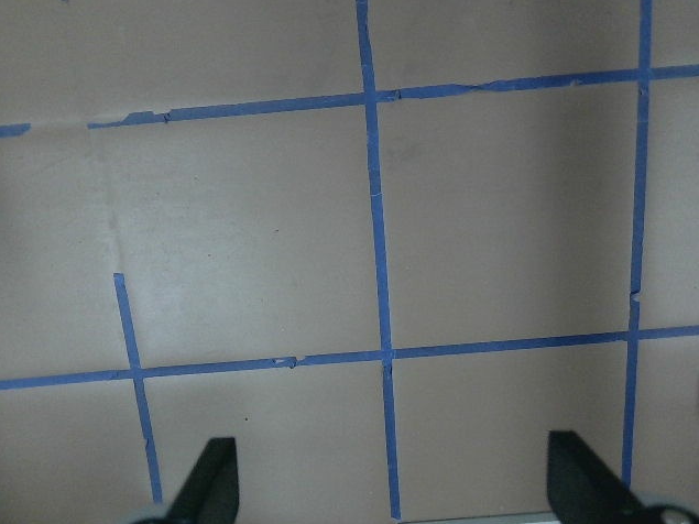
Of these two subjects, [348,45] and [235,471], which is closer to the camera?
[235,471]

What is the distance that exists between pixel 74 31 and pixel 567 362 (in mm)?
542

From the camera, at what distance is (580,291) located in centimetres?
48.1

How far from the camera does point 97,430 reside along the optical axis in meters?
0.519

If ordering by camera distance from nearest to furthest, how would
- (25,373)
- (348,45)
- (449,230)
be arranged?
1. (348,45)
2. (449,230)
3. (25,373)

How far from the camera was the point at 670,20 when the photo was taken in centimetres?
42.7

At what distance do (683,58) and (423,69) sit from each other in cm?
22.5

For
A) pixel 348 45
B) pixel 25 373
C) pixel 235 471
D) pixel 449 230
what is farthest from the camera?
pixel 25 373

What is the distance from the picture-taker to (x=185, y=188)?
464mm

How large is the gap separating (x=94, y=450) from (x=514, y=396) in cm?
43.1

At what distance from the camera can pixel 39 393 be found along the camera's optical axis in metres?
0.511

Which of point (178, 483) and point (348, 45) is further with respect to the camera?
point (178, 483)

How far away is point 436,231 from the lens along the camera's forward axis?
47.0 centimetres

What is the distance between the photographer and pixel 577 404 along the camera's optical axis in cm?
50.8

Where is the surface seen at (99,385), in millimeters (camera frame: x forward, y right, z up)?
(508, -248, -123)

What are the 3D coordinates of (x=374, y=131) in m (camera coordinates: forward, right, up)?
(0.451, 0.022, 0.116)

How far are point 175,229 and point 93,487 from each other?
11.55 inches

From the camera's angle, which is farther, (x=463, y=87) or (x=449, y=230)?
(x=449, y=230)

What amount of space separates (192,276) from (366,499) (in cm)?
29.3

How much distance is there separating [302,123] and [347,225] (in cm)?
9.9

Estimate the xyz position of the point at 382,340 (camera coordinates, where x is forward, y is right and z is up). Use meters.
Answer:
(0.495, 0.032, -0.076)

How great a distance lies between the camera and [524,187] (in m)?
0.460

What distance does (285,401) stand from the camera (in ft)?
1.674
